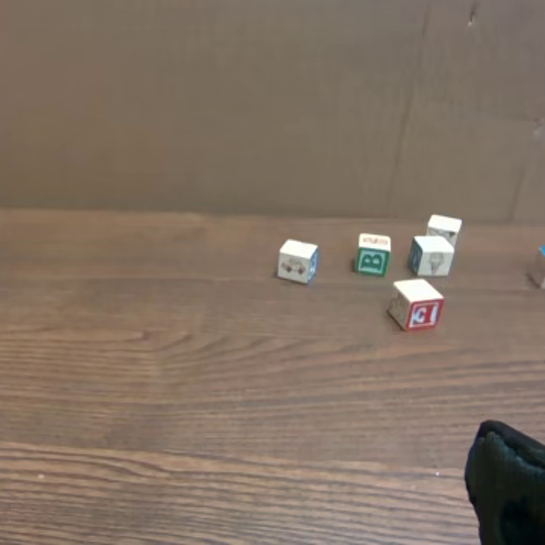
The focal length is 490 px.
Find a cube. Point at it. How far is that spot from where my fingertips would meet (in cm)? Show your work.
Where the fingertips would meet: at (201, 447), depth: about 9.5 cm
Cube: at (418, 300), depth: about 39.5 cm
Forward = object depth - fingertip depth = 39.5 - 9.5 = 30.0 cm
Right of the fingertips: about 17.1 cm
Down from the fingertips: about -1.2 cm
Straight-line distance = sqrt(forward^2 + right^2 + down^2) = sqrt(30.0^2 + 17.1^2 + (-1.2)^2) = 34.6 cm
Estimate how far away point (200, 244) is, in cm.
54.9
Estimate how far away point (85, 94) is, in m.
0.602
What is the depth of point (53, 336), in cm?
40.3
